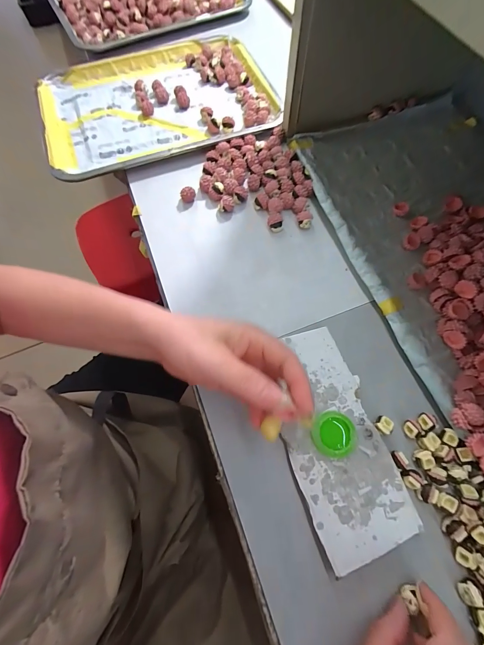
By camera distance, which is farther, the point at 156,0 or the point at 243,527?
the point at 156,0

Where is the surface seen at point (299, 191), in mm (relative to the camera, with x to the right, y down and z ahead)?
(75, -172, 374)

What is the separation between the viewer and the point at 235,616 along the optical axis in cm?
36.4

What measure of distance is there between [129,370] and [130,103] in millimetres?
464

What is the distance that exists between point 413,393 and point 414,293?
110mm

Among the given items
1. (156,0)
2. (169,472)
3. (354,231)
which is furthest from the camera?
(156,0)

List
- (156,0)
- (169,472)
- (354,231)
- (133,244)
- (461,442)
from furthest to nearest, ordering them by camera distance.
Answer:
(133,244), (156,0), (169,472), (354,231), (461,442)

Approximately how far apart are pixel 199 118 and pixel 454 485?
56.9cm

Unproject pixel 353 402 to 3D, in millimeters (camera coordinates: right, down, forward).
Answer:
(107, 76, 281)

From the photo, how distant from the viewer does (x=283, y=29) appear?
1.847 ft

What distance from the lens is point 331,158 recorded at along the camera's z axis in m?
0.40

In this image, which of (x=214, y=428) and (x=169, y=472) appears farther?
(x=169, y=472)

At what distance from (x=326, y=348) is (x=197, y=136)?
381 millimetres

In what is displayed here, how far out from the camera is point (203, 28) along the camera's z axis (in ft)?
1.86

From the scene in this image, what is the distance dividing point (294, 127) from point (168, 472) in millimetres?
523

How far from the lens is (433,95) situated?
1.421 feet

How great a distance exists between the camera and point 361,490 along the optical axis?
253mm

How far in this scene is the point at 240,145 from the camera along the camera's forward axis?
0.41 metres

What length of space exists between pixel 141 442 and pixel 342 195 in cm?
45.2

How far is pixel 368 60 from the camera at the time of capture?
37.5cm

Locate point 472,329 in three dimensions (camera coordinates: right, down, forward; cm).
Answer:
(23.1, 0.7, 28.6)

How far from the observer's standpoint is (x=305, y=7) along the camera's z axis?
1.008ft

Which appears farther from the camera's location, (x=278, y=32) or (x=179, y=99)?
(x=278, y=32)
